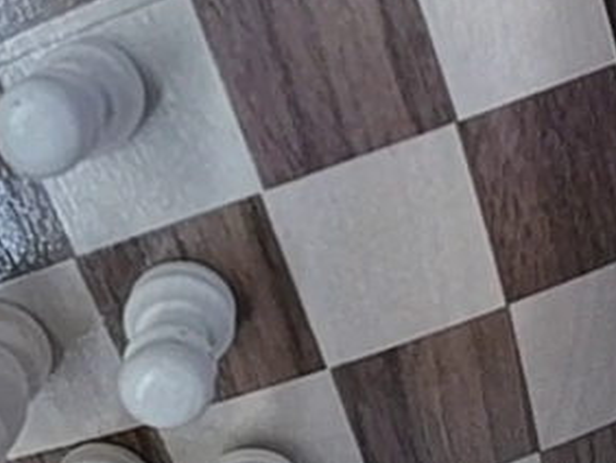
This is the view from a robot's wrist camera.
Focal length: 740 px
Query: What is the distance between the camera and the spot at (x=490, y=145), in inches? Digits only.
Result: 4.2
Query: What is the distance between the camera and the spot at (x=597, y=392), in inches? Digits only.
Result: 4.7
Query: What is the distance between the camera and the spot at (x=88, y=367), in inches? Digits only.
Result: 4.4
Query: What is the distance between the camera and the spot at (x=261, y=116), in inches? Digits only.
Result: 4.0
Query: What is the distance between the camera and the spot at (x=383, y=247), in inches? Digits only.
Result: 4.3
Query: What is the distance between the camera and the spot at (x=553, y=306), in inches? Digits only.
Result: 4.5
